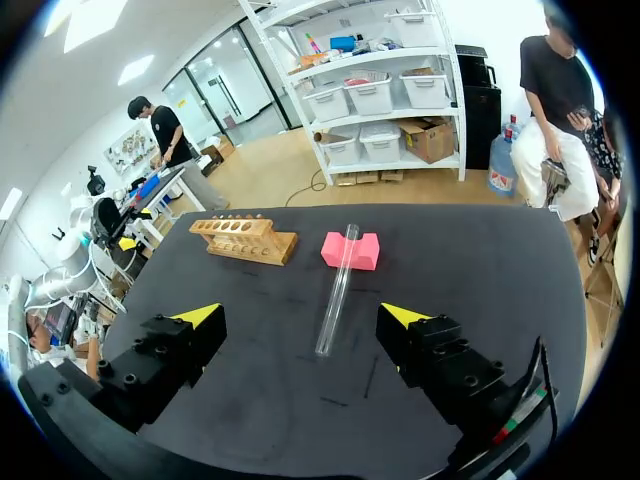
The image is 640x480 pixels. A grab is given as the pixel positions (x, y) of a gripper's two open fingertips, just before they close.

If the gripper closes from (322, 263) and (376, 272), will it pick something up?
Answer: Yes

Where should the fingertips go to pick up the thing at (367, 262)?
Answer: [[328, 288], [352, 293]]

